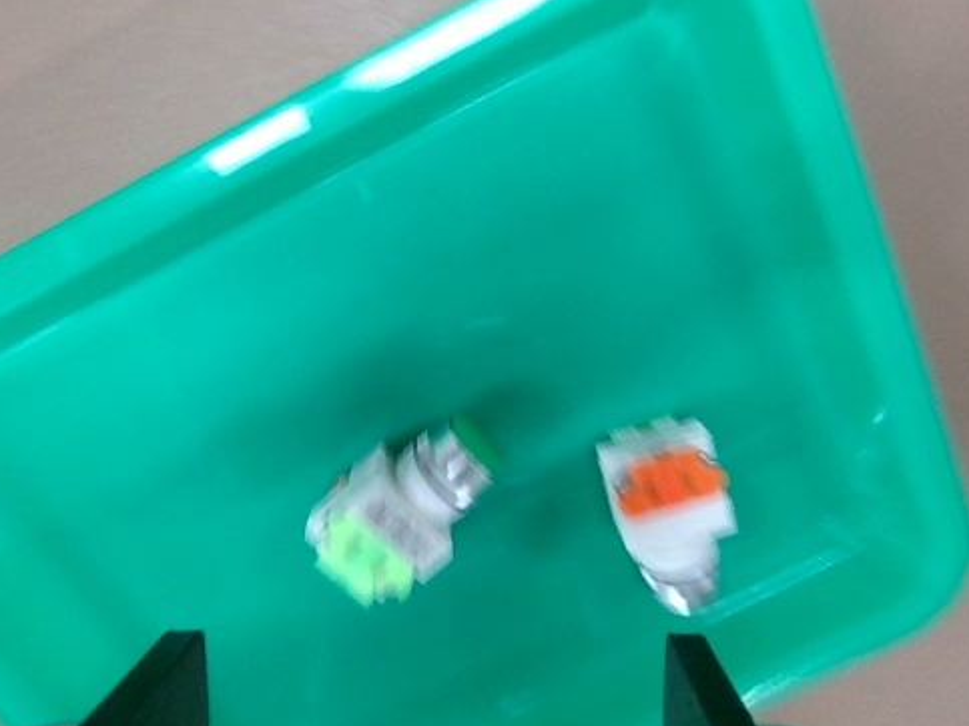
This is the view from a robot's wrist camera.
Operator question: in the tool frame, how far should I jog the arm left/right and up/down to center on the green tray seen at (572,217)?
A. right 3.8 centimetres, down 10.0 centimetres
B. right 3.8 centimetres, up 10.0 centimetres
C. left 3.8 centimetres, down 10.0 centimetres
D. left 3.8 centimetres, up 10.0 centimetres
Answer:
B
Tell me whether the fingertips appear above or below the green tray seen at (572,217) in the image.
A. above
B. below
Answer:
B
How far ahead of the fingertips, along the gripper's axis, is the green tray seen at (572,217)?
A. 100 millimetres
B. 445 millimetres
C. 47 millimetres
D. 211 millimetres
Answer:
A
